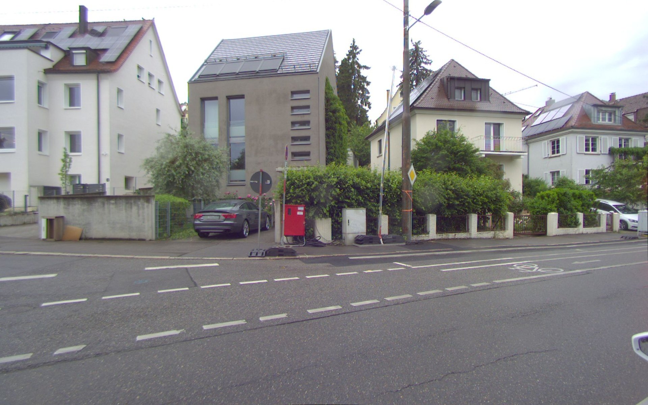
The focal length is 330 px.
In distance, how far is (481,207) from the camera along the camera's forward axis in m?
15.5

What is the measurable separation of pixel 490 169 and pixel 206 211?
16.2 m

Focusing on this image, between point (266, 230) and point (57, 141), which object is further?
point (57, 141)

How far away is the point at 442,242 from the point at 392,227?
1894 mm

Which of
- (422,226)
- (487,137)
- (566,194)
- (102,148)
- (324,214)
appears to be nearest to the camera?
(324,214)

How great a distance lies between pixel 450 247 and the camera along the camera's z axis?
1102cm

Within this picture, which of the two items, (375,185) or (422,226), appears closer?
(375,185)

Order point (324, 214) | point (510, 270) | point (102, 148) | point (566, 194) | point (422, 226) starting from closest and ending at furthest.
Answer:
1. point (510, 270)
2. point (324, 214)
3. point (422, 226)
4. point (566, 194)
5. point (102, 148)

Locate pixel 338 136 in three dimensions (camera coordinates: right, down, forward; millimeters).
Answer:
(775, -4460, 22551)

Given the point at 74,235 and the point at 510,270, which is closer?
the point at 510,270

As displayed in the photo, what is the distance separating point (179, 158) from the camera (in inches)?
552

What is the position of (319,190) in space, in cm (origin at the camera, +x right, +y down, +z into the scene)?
(-25, -46, 1135)

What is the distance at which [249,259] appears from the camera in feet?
27.6

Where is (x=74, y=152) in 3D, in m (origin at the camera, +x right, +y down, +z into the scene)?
(-16.61, -3.33, 21.87)

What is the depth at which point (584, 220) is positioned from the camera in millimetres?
19116

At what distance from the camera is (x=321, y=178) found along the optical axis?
11539mm

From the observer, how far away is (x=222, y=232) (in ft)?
43.6

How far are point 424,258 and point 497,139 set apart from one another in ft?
66.4

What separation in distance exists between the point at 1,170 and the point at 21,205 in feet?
23.6

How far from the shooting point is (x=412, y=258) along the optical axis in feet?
29.6

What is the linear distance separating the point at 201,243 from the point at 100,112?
17.2 meters

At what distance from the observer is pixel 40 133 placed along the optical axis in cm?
2185

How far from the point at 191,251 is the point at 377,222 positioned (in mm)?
6015
